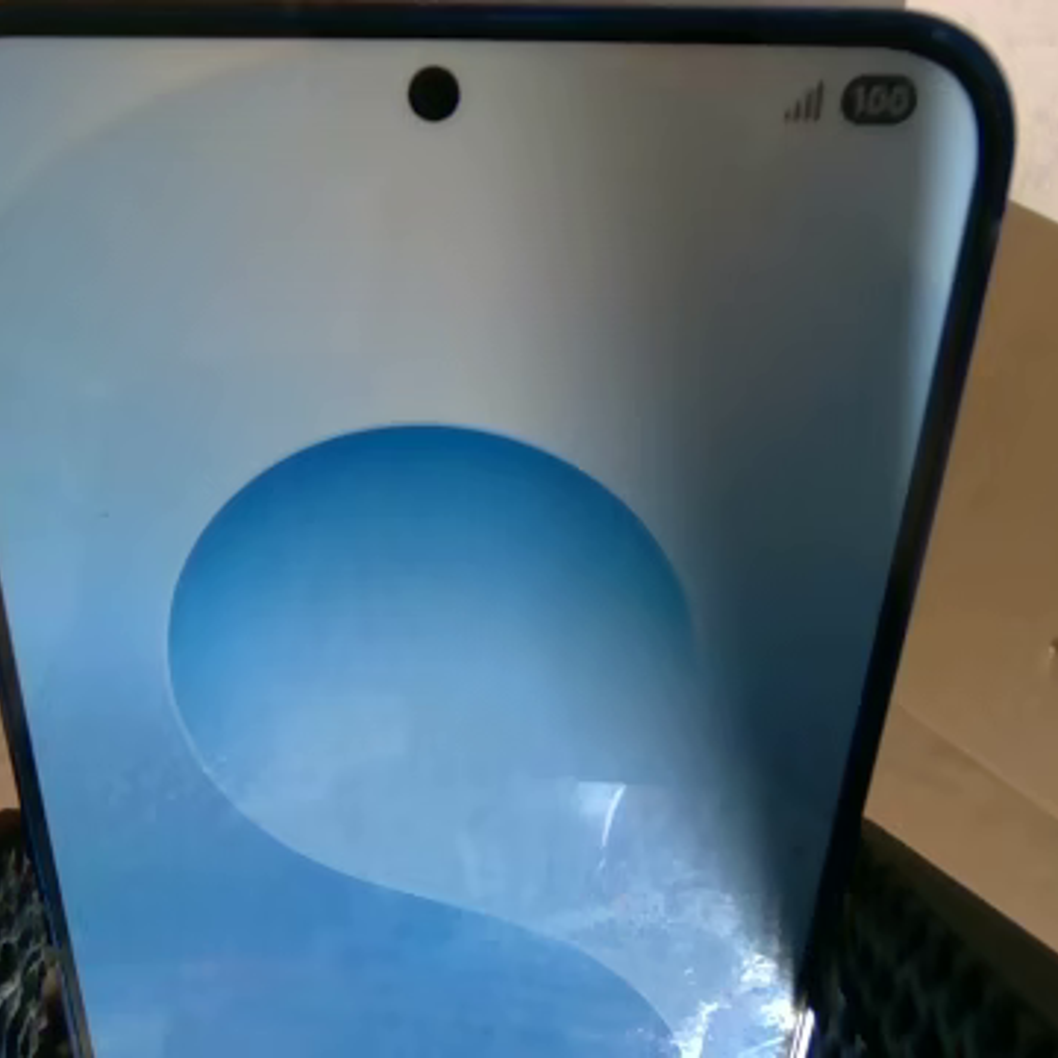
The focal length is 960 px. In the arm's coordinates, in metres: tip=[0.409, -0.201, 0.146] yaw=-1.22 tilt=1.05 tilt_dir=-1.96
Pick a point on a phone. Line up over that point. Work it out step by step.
Phone: at (454, 304)
Where the gripper would land: (434, 867)
Offset right in the image ≈ 0.026 m
Offset up in the image ≈ 0.046 m
Image right, in the arm's axes = (cos(yaw), sin(yaw)) = (cos(-1.22), sin(-1.22)) = (0.344, -0.939)
Image up, in the arm's axes = (-sin(yaw), cos(yaw)) = (0.939, 0.344)
Move = offset right × image right + offset up × image up = 0.026 × (0.344, -0.939) + 0.046 × (0.939, 0.344) = (0.052, -0.009) m
New position = tip + move = (0.409, -0.201) + (0.052, -0.009) = (0.461, -0.210) m
Length of the move = √(0.052² + (-0.009)²) = 0.053 m
Lined up before moving (within 0.02 m)? 0.053 ≥ 0.02, so no
